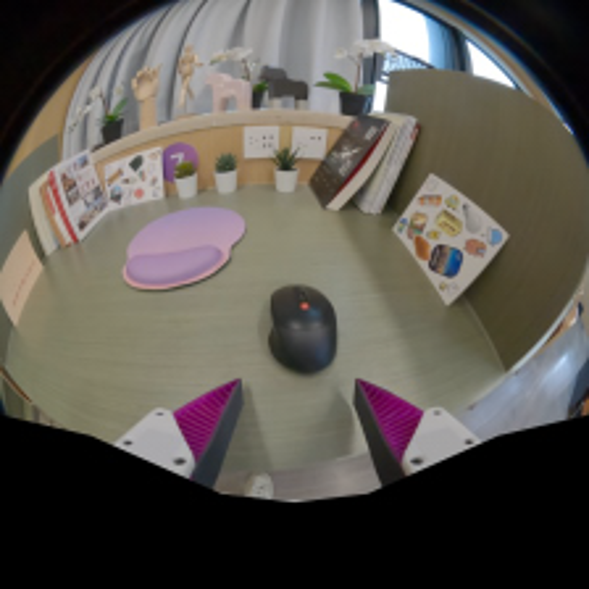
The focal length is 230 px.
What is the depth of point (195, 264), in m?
0.291
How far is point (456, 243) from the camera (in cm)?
28.8
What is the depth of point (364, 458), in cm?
76.7
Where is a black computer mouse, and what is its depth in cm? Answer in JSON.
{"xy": [303, 335], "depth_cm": 20.3}
